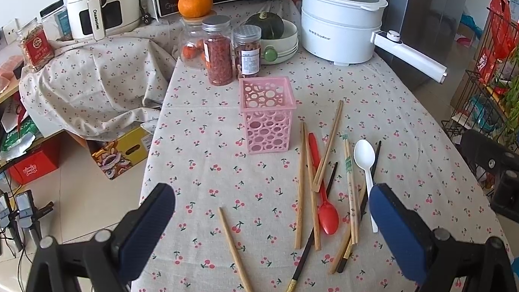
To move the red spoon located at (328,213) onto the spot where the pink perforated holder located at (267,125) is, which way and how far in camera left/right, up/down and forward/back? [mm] Left: 81 mm, up: 115 mm and forward: 54 mm
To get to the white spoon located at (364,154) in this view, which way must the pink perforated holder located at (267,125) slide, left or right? Right
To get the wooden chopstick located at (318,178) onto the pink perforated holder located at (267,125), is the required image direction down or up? Up
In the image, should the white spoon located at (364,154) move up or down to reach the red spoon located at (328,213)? Down
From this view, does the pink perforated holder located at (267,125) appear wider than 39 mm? Yes
